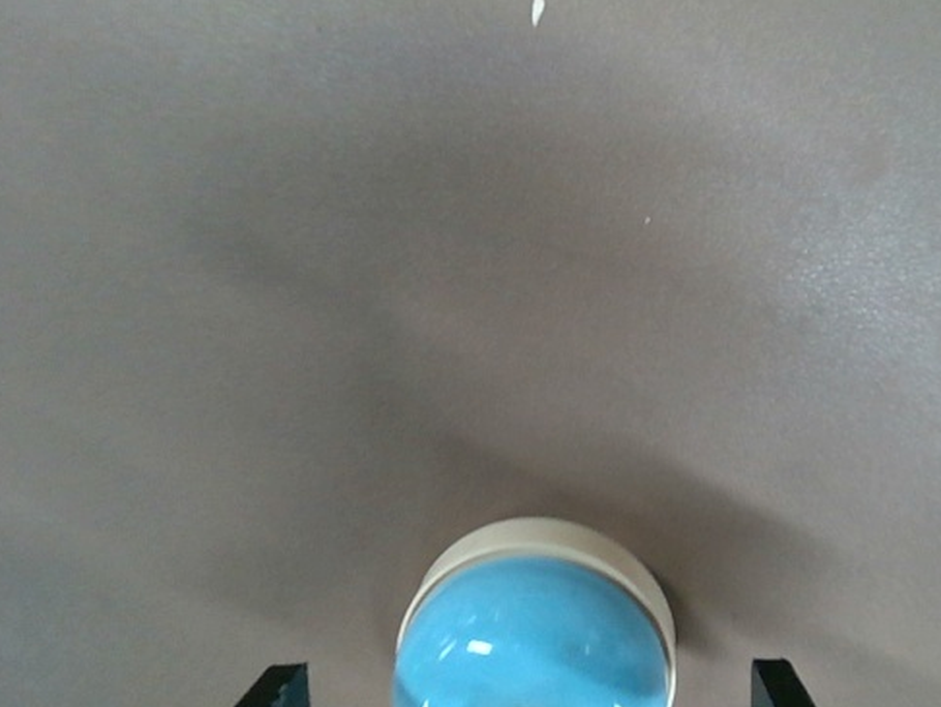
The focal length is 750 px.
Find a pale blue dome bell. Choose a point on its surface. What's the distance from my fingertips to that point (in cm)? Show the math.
Where the fingertips would meet: at (530, 675), depth ≈ 16.4 cm
Pale blue dome bell: at (533, 665), depth ≈ 14.2 cm
Forward = object depth − fingertip depth = 14.2 − 16.4 = -2.2 cm
Right of the fingertips ≈ 0.2 cm
Down from the fingertips ≈ -1.0 cm
Total distance = √(forward² + right² + down²) = √((-2.2)² + 0.2² + (-1.0)²) = 2.4 cm
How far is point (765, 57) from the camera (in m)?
0.145
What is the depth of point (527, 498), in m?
0.172
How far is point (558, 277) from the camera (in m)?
0.159
